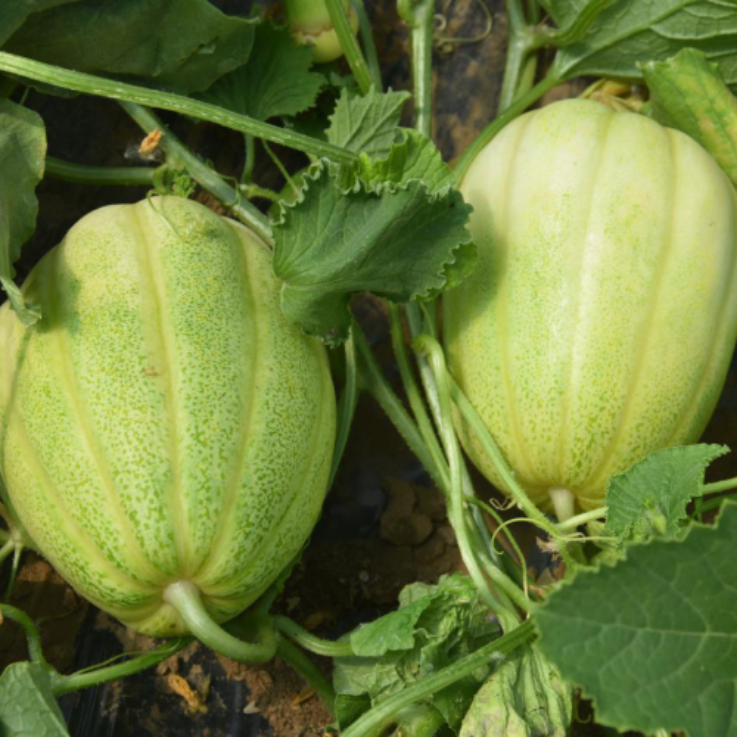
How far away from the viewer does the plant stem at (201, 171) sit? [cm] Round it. The camera is 77 centimeters from the plant stem at (201, 171).
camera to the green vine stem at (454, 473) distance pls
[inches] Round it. 28 inches or so.
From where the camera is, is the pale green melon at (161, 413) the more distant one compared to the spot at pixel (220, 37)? no
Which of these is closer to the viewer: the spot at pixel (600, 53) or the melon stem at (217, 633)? Looks like the melon stem at (217, 633).
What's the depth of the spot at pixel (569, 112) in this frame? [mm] It's roughly 757 millimeters from the lens.
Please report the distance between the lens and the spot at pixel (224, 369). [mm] I'd say 677 millimeters.
